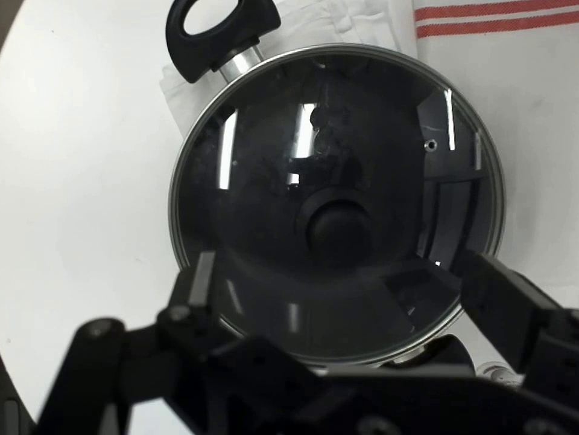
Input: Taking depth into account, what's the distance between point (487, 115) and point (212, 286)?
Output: 381 mm
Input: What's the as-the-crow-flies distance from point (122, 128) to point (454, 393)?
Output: 433 mm
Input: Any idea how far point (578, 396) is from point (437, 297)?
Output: 271 mm
